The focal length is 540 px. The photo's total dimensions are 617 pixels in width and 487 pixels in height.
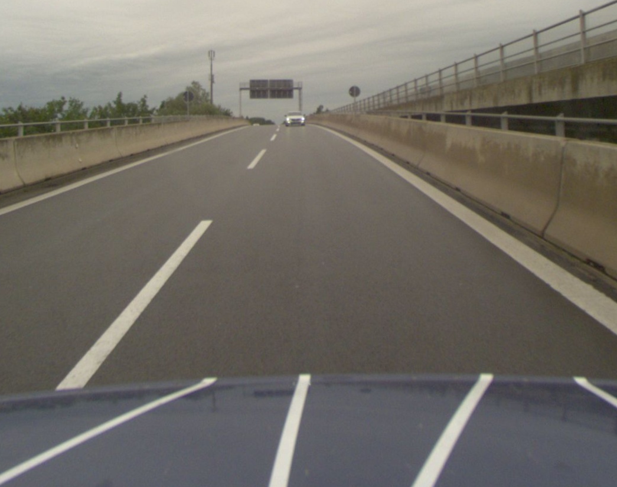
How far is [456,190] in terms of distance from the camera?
8.59 m

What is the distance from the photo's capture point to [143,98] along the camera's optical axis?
46.1 meters

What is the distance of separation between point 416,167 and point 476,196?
3970 mm

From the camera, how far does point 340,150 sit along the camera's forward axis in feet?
60.9

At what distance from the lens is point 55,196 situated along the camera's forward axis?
1090 cm

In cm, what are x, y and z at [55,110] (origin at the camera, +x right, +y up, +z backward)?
(-2219, 1149, -4562)

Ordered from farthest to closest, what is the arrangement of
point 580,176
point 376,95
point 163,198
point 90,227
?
point 376,95
point 163,198
point 90,227
point 580,176

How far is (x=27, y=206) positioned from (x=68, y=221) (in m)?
2.24

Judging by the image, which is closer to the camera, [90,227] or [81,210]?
[90,227]

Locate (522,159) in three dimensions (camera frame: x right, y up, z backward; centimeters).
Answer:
(251, 99, -629)

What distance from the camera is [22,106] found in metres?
45.2

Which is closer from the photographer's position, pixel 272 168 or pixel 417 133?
pixel 417 133

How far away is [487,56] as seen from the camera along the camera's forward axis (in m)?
16.1

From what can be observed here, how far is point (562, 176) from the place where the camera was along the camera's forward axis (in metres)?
5.36

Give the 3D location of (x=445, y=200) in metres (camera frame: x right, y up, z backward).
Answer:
(2.22, 0.72, -8.87)

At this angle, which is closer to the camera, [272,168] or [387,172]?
[387,172]

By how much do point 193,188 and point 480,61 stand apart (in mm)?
11336

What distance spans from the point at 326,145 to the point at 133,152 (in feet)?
23.8

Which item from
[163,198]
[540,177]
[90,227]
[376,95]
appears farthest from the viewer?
[376,95]

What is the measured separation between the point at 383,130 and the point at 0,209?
11203 millimetres

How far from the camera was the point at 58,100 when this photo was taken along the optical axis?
46.6 metres

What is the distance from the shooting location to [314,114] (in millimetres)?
60281

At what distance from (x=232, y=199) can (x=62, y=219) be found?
109 inches
